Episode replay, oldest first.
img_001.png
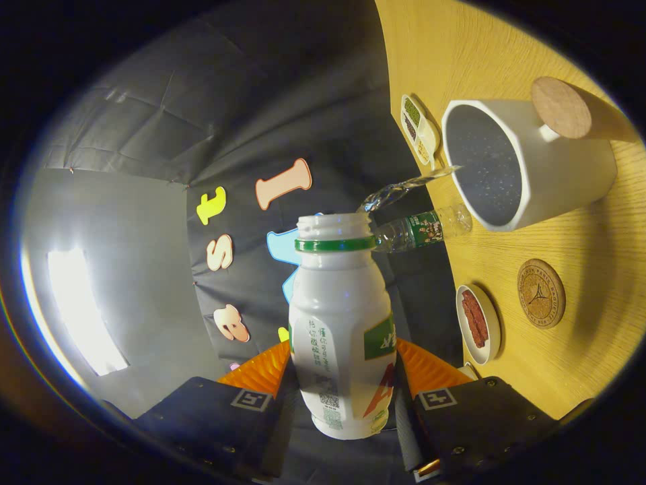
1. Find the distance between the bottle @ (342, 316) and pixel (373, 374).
Close to 4.1 centimeters.
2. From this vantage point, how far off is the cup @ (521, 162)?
Approximately 4.1 centimeters.
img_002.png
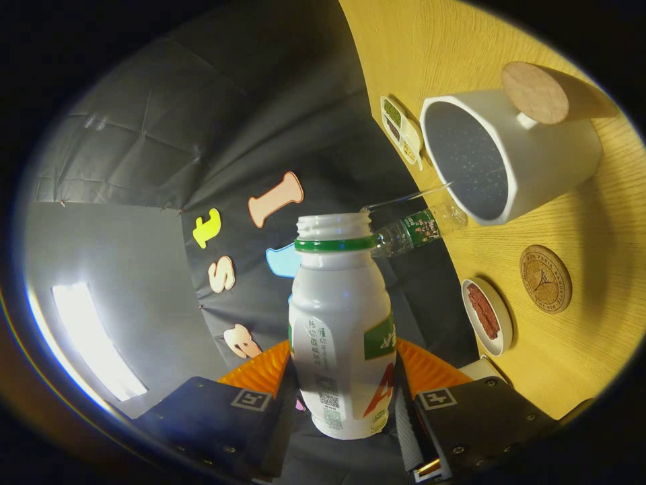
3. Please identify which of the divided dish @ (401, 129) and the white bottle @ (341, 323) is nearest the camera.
The white bottle, it seems.
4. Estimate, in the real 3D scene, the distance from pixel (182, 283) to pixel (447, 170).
Roughly 151.1 centimeters in a straight line.
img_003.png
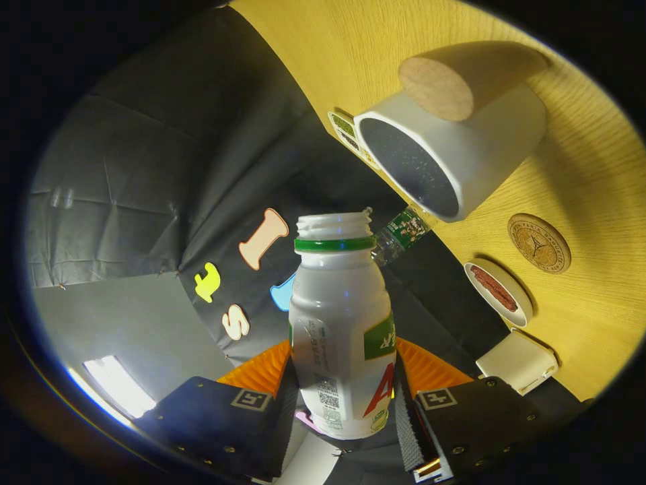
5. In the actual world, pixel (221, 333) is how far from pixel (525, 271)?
It's about 137.9 centimeters.
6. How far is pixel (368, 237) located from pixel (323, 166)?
Somewhere around 81.4 centimeters.
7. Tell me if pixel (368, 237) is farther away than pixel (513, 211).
No.
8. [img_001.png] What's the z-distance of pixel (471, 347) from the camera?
31.7 centimeters from the camera.
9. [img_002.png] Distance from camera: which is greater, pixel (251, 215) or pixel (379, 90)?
The more distant is pixel (251, 215).
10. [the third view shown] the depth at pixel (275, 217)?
About 90.2 centimeters from the camera.
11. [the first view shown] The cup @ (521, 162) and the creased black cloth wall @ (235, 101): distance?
About 94.2 centimeters.
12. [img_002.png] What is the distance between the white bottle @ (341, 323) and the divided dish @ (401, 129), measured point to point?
roughly 44.6 centimeters
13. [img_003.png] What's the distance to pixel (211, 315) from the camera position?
Roughly 112.0 centimeters from the viewpoint.
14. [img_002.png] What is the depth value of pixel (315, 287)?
Roughly 9.1 centimeters from the viewpoint.
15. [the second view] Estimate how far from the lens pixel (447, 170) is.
The depth is 10.2 centimeters.
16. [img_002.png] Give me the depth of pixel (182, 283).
Maybe 119.7 centimeters.
